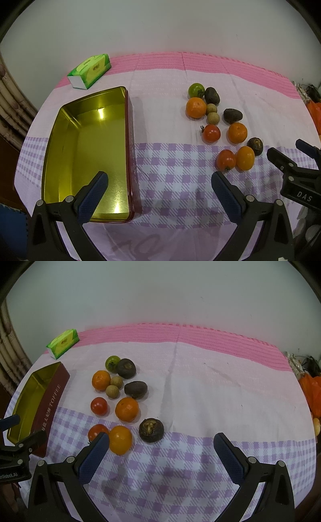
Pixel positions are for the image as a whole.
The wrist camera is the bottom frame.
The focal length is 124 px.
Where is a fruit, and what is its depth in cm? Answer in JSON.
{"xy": [126, 409], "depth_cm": 17.6}
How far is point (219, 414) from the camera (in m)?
0.19
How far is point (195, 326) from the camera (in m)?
0.39
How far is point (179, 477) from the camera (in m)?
0.14
